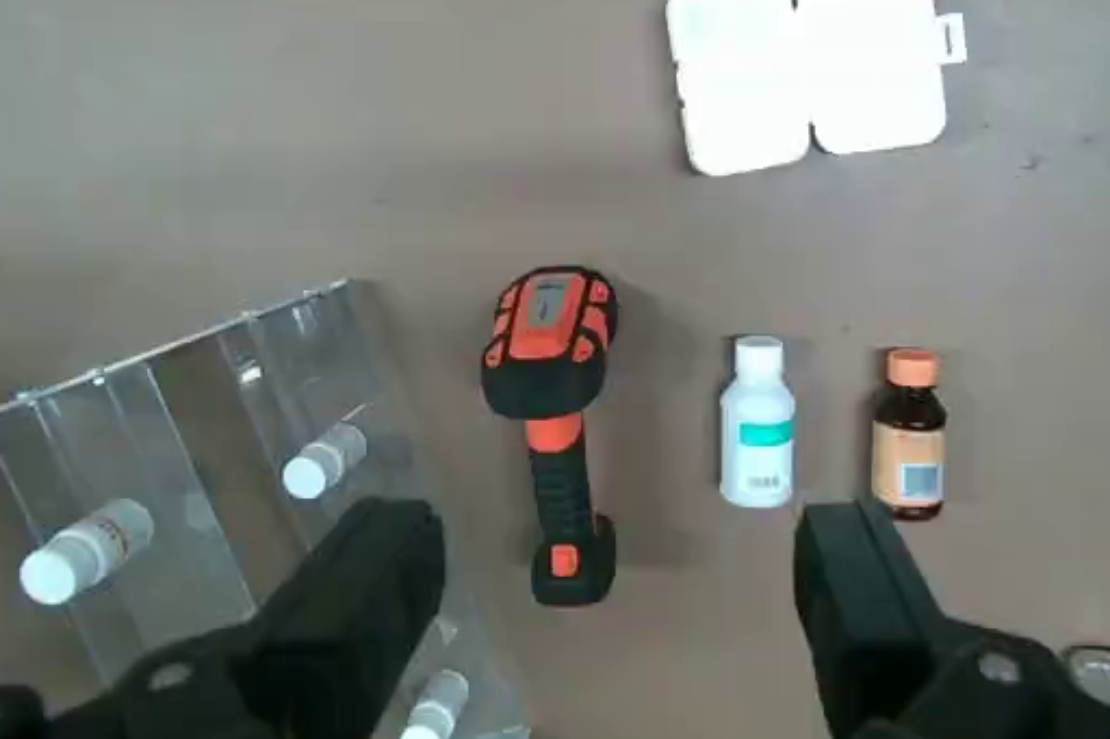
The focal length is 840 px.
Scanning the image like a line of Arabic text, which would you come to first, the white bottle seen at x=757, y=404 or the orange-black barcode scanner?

the white bottle

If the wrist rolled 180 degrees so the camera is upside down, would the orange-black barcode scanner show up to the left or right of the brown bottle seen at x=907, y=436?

right

